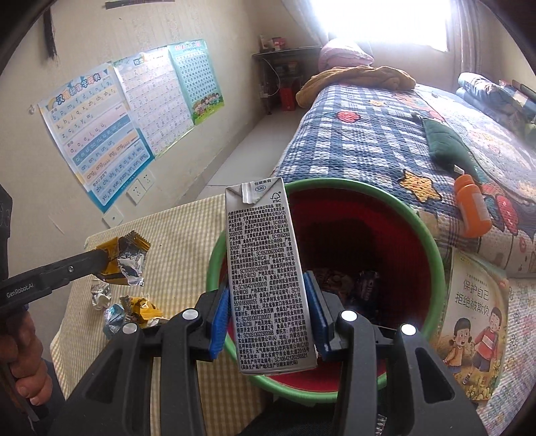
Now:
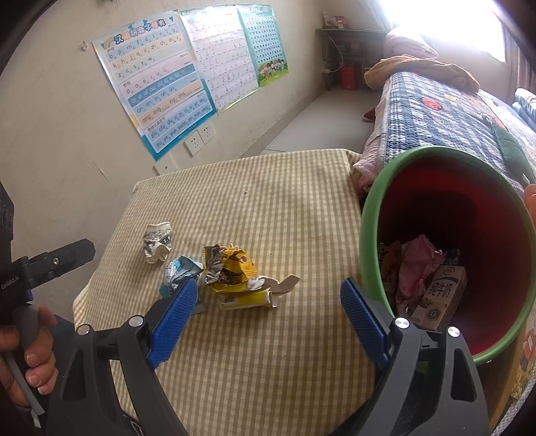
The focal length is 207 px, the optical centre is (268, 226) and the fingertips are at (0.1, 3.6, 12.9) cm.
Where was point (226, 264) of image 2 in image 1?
[135, 309]
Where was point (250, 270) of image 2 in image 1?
[151, 313]
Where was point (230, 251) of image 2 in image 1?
[135, 299]
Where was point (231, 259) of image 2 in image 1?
[136, 305]
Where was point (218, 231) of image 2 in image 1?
[140, 281]
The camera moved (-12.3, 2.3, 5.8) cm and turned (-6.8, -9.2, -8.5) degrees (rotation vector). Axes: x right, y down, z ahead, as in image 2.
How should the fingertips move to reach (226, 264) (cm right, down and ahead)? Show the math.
Same point in image 1: (135, 309)
Lens distortion: too large to triangulate
Depth ~ 22.1 cm
Right of the camera = (x - centre x) * depth / focal length = (226 - 268) * 22.1 / 207 = -4.5 cm
Down from the camera = (y - centre y) * depth / focal length = (264 - 226) * 22.1 / 207 = 4.1 cm
From the fingertips = (right, down, depth) - fingertips = (-4.5, 4.1, 22.1) - (0.1, 3.6, 12.9) = (-4.6, 0.5, 9.2) cm
Between the fingers? no
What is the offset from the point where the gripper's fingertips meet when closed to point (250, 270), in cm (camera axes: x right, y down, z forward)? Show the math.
Same point in image 1: (151, 313)
Lens distortion: too large to triangulate
Depth ~ 21.9 cm
Right of the camera = (x - centre x) * depth / focal length = (250 - 268) * 21.9 / 207 = -1.9 cm
Down from the camera = (y - centre y) * depth / focal length = (270 - 226) * 21.9 / 207 = 4.7 cm
From the fingertips = (right, down, depth) - fingertips = (-1.9, 4.7, 21.9) - (0.1, 3.6, 12.9) = (-2.0, 1.1, 9.0) cm
Between the fingers? no
